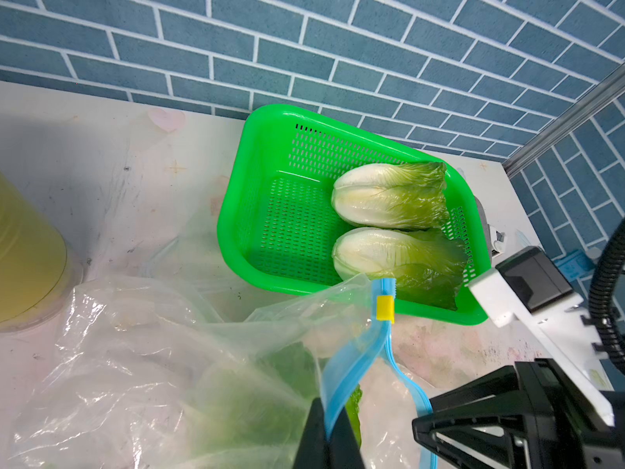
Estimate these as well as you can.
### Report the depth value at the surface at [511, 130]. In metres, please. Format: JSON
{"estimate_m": 0.610}

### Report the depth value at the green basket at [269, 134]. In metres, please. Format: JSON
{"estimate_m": 0.389}

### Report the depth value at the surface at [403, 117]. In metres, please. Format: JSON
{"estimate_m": 0.539}

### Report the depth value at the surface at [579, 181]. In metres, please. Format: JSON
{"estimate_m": 0.575}

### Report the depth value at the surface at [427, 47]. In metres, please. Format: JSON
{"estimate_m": 0.429}

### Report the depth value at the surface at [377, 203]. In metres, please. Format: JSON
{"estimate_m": 0.382}

